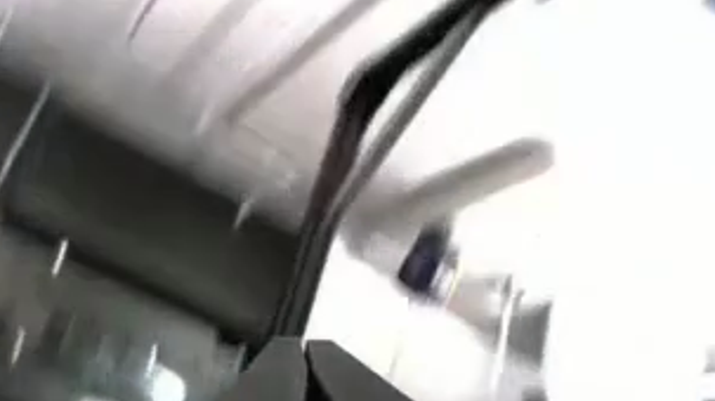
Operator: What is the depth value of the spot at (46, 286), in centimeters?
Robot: Roughly 297.1 centimeters
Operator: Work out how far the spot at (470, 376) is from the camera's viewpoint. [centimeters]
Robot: Roughly 329.3 centimeters
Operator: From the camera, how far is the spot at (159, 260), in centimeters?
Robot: Roughly 312.5 centimeters
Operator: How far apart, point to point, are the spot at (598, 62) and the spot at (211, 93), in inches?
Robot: Roughly 51.5 inches
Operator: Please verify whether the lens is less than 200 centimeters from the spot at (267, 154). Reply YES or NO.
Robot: NO
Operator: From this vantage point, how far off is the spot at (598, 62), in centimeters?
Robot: Roughly 233.2 centimeters
